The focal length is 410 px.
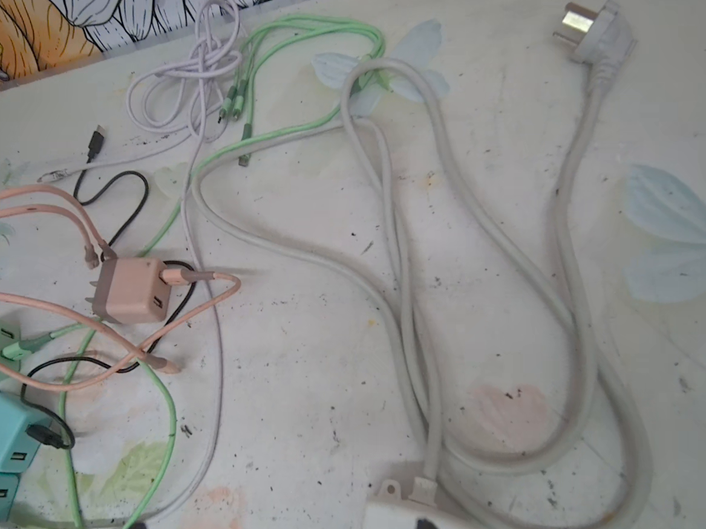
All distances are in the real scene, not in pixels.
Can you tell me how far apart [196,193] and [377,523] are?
8.97 inches

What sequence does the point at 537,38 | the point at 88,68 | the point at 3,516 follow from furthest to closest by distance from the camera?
the point at 88,68 > the point at 537,38 > the point at 3,516

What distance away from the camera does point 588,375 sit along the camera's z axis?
0.723ft

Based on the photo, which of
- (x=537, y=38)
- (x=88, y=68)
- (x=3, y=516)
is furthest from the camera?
(x=88, y=68)

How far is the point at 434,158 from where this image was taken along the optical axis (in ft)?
1.007

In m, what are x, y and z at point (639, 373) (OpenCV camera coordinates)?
(0.141, 0.053, 0.230)

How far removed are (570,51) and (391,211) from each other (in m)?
0.173

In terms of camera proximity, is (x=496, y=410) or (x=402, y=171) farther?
(x=402, y=171)

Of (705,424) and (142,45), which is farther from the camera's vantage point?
(142,45)

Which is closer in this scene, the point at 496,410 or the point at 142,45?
the point at 496,410

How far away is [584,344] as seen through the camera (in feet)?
0.741

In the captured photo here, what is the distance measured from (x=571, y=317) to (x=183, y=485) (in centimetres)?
23.9

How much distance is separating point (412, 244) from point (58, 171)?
1.104ft

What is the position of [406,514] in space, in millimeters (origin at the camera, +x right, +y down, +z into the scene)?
(24, 107, 182)

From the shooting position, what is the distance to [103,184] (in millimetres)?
343

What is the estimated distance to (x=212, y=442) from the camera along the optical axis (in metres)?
0.231

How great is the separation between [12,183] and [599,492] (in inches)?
20.23

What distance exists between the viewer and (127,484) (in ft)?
0.738

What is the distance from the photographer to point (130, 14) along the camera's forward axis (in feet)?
1.442

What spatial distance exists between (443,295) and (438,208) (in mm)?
59

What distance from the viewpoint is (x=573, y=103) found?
12.27 inches

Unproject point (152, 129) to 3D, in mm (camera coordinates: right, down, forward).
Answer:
(-184, -114, 356)

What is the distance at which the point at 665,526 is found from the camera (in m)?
0.200
